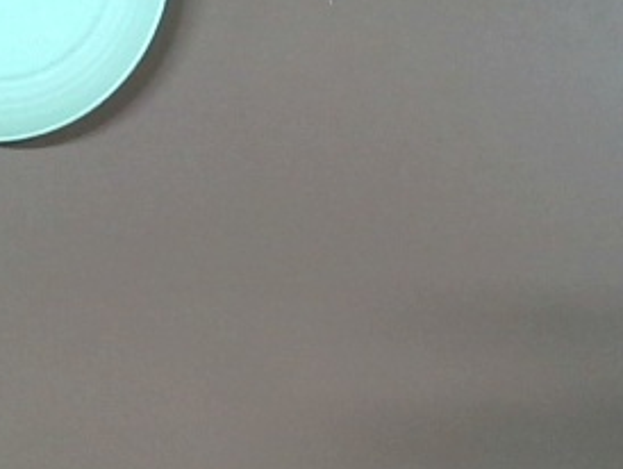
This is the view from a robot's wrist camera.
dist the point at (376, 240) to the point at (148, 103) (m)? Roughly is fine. 0.17
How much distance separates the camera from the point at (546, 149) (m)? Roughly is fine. 0.57
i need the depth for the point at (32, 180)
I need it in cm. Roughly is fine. 55
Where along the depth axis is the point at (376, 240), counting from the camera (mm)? 570
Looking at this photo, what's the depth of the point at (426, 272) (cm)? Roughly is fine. 58
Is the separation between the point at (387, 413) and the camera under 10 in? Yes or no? No
